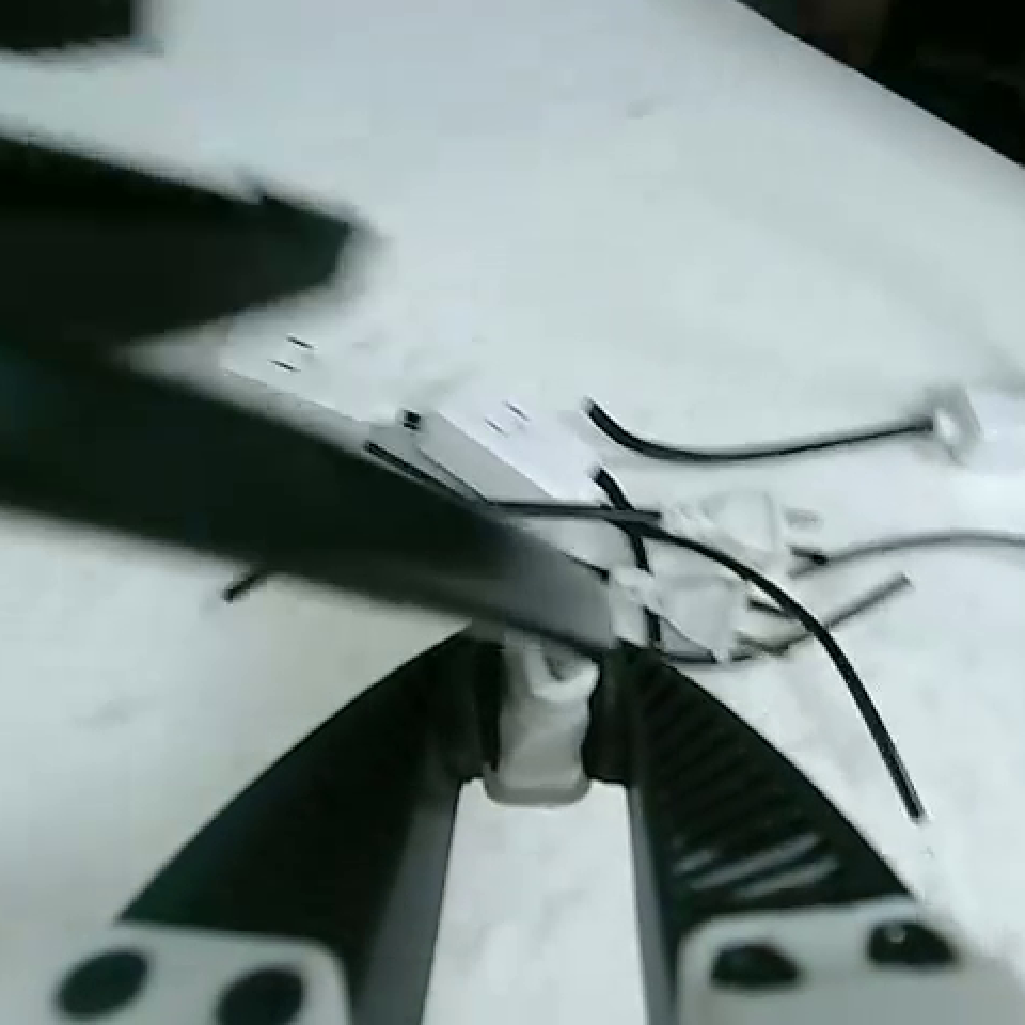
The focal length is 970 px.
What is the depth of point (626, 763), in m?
0.116
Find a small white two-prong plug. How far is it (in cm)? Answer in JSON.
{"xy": [537, 748], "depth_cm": 12.3}
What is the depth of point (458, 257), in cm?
37.5
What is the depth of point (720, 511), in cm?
30.9
